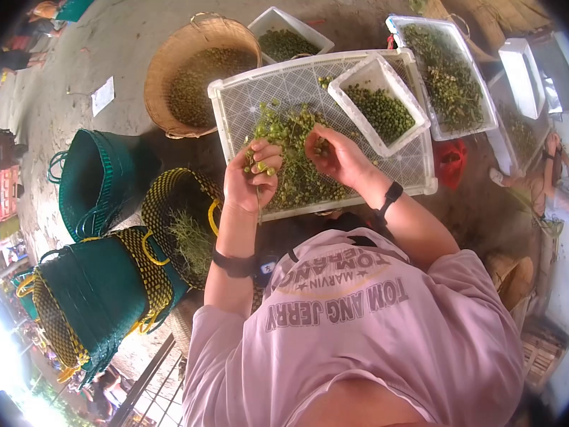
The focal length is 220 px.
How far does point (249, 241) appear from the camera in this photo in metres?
0.37

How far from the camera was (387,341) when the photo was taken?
16.6 cm

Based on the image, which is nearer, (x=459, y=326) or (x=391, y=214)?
(x=459, y=326)

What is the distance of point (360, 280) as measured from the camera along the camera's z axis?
224 millimetres

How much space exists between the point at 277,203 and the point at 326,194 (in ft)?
0.64

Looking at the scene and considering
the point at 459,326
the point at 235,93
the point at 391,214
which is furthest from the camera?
the point at 235,93

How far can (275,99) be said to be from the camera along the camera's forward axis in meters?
0.77

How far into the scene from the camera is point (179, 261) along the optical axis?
3.868ft

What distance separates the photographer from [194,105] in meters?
1.00

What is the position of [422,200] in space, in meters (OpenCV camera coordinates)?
(0.890, -0.095, 1.207)

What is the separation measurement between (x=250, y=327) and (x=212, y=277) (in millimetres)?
168

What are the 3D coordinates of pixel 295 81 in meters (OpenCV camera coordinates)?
(0.040, -0.515, 0.740)

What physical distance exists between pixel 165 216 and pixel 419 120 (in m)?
1.44

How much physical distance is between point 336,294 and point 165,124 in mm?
1064

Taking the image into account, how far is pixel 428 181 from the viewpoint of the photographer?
0.76 m

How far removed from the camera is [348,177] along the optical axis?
368mm

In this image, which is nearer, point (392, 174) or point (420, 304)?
point (420, 304)

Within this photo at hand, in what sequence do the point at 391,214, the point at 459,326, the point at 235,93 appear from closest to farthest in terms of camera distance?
the point at 459,326 → the point at 391,214 → the point at 235,93

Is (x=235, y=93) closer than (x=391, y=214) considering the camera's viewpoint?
No

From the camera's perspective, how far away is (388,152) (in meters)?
0.68

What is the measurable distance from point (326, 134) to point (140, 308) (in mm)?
1143

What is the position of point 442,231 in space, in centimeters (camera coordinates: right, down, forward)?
(26.6, 2.7, 29.7)

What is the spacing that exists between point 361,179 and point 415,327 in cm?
25.5
